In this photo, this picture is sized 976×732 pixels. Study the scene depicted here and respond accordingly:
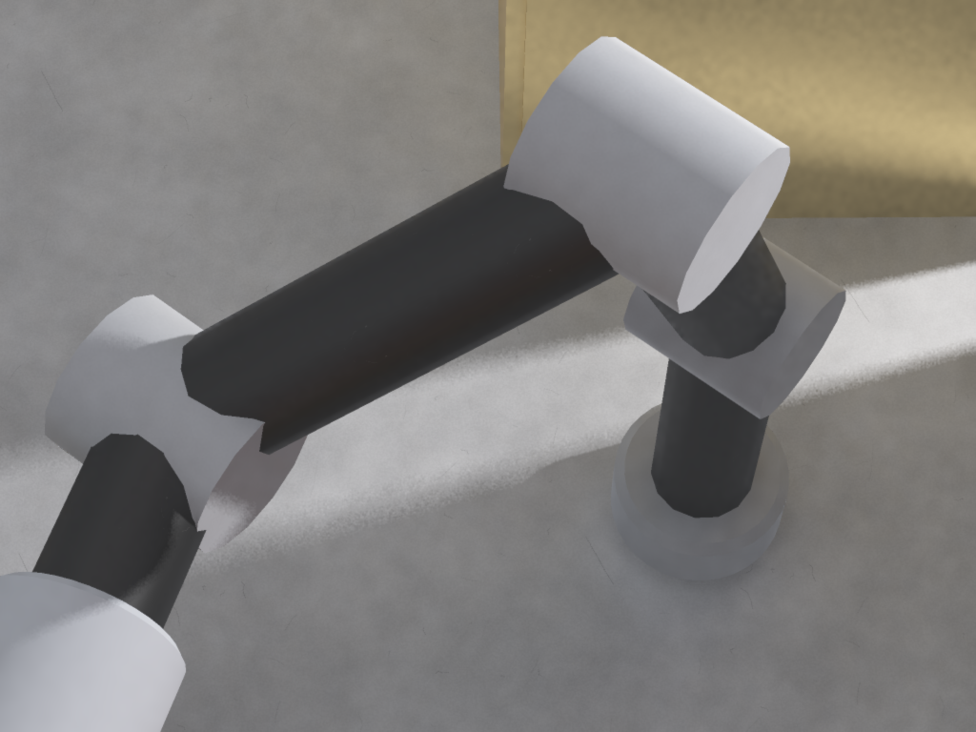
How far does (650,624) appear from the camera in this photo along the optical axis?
1073 millimetres

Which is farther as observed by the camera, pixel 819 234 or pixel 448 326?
pixel 819 234

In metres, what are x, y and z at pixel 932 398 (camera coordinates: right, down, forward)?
(0.190, 0.014, 1.118)

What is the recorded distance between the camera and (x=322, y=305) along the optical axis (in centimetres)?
74.7

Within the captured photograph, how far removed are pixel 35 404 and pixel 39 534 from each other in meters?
0.060

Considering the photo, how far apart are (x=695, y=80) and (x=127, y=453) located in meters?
0.375

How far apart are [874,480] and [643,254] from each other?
0.419 metres

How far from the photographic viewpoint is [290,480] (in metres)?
1.099

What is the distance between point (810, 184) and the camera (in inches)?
44.47

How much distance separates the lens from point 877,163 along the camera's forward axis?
1114 millimetres

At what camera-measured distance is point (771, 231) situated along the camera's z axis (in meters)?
1.153

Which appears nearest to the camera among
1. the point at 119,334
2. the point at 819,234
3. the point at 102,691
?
the point at 102,691

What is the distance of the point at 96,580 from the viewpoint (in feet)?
2.427

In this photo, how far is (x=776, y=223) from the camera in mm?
1155

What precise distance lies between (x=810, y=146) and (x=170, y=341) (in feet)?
1.339

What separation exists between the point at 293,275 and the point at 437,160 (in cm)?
8.6

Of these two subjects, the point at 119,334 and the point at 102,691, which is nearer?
the point at 102,691

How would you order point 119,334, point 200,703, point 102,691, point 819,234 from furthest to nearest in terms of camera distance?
point 819,234 → point 200,703 → point 119,334 → point 102,691

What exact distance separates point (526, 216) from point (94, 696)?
0.177 m

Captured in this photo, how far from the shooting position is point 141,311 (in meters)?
0.780

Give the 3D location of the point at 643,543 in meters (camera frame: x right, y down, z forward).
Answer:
(0.063, 0.072, 1.065)

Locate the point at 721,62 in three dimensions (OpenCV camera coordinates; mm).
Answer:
(93, -121, 1041)
